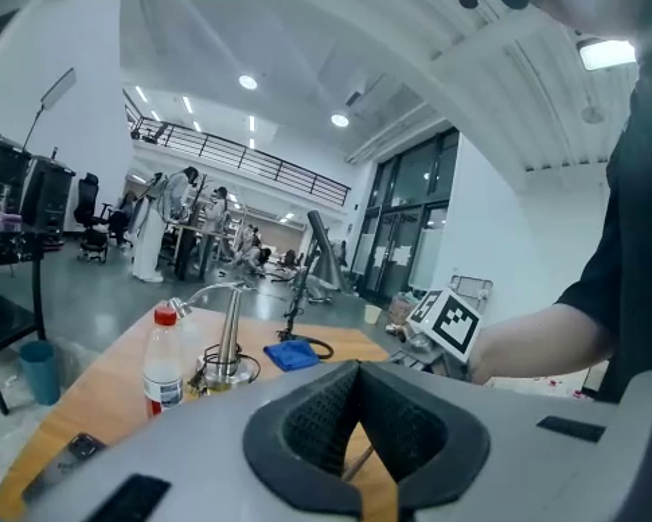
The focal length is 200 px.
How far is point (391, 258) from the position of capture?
444.3 cm

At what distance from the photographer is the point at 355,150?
5.710m

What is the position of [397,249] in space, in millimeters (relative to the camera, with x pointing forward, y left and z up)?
(4352, -1588, 263)

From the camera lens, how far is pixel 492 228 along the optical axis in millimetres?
2180

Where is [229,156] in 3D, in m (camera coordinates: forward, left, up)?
(5.000, 2.655, 2.774)

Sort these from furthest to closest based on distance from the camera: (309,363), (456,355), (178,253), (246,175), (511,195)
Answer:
(246,175), (178,253), (511,195), (309,363), (456,355)

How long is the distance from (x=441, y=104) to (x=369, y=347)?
6.432ft

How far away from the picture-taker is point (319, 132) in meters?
5.383

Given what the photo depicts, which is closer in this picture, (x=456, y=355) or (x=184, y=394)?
(x=456, y=355)

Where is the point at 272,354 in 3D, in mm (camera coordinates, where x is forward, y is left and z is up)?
(630, 181, -303)

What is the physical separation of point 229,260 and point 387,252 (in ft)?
12.459

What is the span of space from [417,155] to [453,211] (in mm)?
2418

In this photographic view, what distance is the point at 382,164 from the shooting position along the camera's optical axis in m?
5.619

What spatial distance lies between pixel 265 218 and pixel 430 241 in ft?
14.234

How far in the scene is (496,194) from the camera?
2186 millimetres

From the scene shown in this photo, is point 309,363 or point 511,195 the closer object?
point 309,363

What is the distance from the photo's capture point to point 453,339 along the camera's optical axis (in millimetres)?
192

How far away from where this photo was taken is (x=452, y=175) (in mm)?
3343

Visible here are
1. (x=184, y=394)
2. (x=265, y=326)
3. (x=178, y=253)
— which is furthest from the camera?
(x=178, y=253)

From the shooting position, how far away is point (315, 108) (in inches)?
178.39

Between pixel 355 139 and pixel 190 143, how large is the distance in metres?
4.554

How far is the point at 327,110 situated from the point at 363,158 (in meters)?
1.746

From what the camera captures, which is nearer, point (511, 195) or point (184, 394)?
point (184, 394)
